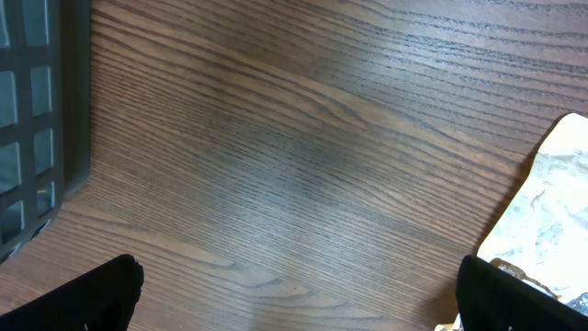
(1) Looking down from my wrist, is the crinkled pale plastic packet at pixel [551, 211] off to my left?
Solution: no
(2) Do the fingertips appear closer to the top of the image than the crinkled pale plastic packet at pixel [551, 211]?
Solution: No.
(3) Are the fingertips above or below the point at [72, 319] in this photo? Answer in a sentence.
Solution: The fingertips appear above the point at [72, 319] in the photo.
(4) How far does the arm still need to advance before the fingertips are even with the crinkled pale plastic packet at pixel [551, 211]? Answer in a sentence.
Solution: To be level with the crinkled pale plastic packet at pixel [551, 211], the gripper must still advance 8.4 cm.
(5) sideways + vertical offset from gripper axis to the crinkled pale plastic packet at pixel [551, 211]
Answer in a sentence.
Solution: The sideways and vertical offset from the gripper's axis to the crinkled pale plastic packet at pixel [551, 211] is 16.2 cm to the right and 3.5 cm down.
